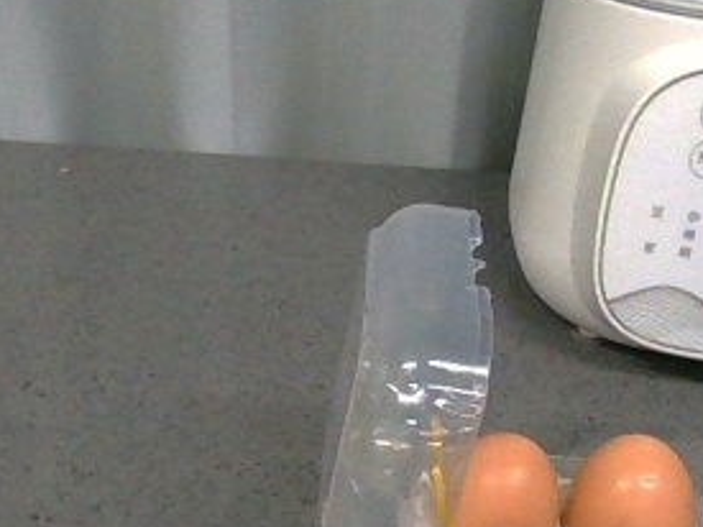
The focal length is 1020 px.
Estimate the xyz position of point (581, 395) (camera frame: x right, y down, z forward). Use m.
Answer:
(0.106, 0.061, 0.470)

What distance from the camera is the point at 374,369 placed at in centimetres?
23.6

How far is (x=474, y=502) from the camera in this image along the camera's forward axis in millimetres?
313

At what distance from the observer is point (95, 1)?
0.691 meters

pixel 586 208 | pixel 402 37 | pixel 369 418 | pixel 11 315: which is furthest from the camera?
pixel 402 37

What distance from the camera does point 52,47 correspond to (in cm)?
70.5

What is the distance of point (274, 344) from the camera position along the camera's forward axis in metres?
0.495

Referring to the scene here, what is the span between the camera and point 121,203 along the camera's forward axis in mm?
653

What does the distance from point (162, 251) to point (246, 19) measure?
7.39 inches

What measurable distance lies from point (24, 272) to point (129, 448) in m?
0.182

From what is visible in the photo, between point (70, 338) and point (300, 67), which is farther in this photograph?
point (300, 67)

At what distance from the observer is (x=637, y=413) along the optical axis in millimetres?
459

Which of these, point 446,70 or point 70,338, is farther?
point 446,70

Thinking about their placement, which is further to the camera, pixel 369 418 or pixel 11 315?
pixel 11 315

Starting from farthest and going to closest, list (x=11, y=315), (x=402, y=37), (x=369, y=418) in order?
(x=402, y=37)
(x=11, y=315)
(x=369, y=418)

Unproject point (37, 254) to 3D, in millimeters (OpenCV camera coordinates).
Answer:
(-176, -4, 575)

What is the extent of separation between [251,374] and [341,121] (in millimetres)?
298

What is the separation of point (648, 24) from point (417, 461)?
0.846 ft

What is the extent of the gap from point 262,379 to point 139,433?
0.224 feet

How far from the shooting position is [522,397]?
18.35 inches

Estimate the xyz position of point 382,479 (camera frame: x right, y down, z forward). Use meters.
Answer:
(0.008, 0.053, 0.248)

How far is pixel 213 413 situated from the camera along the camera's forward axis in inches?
17.13

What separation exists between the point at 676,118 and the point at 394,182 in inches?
12.15
